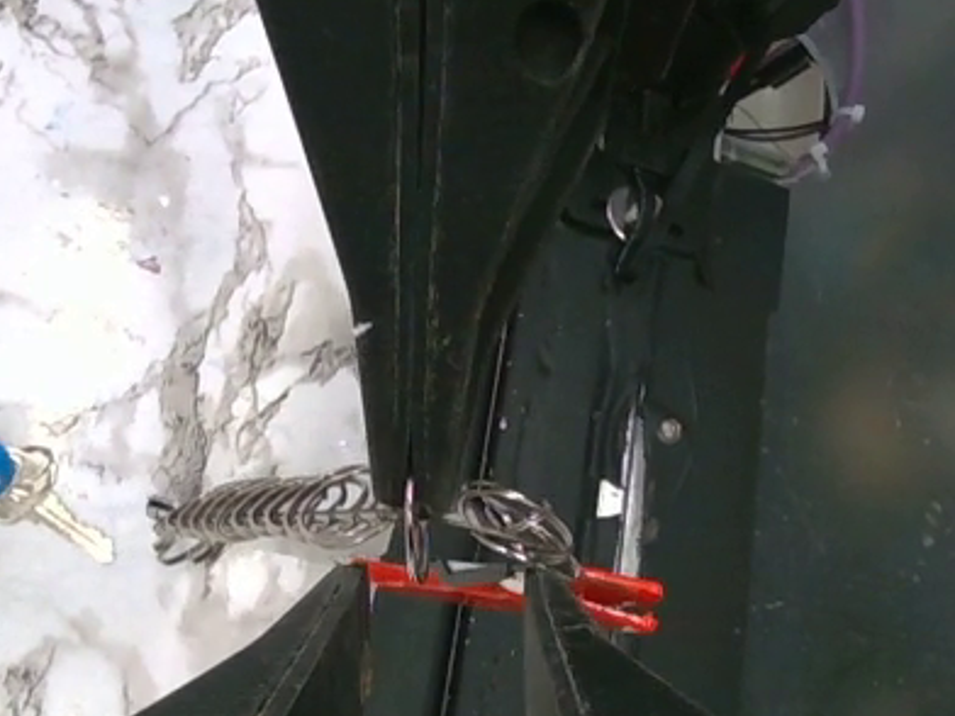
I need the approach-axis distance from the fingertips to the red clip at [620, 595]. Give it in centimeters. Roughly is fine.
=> About 4 cm
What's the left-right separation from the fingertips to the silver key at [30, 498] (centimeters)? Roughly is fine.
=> 15 cm to the left
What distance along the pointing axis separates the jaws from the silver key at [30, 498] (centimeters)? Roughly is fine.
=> About 12 cm
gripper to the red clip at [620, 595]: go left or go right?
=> Right
